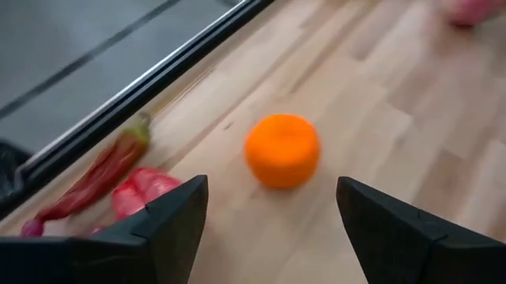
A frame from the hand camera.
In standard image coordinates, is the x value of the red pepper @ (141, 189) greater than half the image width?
no
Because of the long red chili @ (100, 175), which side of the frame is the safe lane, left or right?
right
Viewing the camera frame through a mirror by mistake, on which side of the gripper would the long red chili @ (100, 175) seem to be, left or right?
right
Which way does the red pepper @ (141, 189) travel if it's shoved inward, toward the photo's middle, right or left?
right
